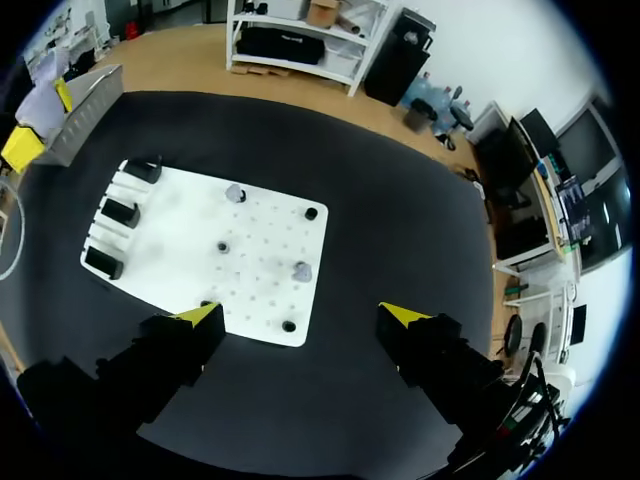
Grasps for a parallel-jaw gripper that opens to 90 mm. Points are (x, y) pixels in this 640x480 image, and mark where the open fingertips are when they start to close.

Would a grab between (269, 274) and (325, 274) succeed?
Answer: Yes

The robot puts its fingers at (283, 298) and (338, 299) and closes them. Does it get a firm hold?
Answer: No

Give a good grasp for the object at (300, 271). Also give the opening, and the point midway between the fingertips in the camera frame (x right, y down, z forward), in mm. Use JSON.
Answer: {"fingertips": [[288, 261], [310, 292]], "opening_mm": 37, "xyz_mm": [-8, 43, 205]}

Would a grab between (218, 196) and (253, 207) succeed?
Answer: Yes

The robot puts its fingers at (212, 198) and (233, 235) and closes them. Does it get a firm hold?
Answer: No

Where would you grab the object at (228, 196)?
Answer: [[209, 198], [262, 205]]

